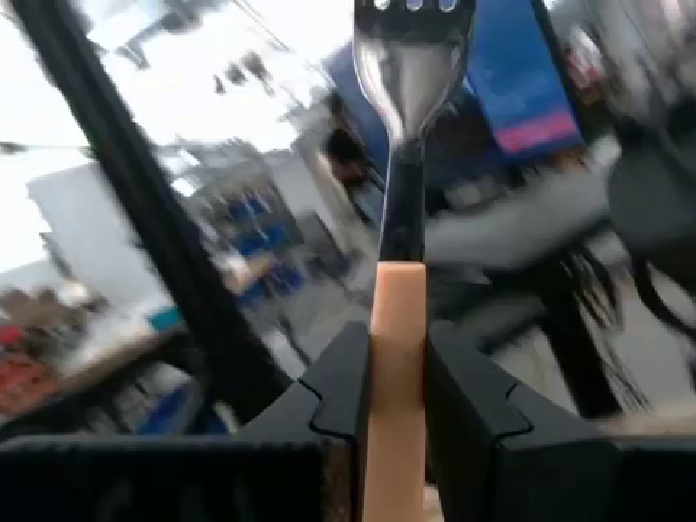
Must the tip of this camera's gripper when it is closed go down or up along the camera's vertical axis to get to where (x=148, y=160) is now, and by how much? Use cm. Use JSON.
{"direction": "up", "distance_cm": 9.3}

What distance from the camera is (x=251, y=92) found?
347.2 cm

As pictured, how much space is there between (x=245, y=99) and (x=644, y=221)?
357.5 cm

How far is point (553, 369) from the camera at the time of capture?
77.1 cm

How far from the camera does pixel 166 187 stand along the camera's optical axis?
344mm

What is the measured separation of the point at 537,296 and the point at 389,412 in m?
0.75

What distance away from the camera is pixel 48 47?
0.32 m

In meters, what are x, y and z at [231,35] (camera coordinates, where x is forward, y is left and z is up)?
(3.393, 0.849, 1.639)

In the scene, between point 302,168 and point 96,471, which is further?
point 302,168

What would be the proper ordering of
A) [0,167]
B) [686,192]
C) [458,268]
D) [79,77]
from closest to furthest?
[686,192] < [79,77] < [458,268] < [0,167]

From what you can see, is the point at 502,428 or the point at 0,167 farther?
the point at 0,167

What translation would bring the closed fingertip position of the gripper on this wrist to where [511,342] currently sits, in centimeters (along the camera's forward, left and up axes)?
(62.3, -24.5, -10.9)

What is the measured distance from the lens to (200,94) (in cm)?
343.2

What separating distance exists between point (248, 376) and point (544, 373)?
0.58m

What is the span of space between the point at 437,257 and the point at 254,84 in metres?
2.94

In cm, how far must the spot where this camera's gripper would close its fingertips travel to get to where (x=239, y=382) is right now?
27.9

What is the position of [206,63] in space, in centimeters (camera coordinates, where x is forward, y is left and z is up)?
(340.3, 103.1, 144.3)

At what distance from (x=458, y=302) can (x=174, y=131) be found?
317.0 cm

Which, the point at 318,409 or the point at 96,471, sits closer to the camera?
the point at 96,471

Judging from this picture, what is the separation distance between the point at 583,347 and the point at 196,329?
650 mm

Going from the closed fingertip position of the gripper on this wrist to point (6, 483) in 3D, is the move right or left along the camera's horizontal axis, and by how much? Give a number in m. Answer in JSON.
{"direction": "left", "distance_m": 0.036}

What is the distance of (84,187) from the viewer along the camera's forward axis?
3.13 metres

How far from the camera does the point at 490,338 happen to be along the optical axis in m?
0.73

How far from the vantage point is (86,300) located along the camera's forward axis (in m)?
3.08

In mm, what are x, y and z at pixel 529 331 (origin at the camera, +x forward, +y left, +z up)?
(749, -292, -113)

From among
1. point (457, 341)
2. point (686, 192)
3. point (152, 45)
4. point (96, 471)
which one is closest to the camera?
point (96, 471)

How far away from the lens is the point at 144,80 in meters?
3.37
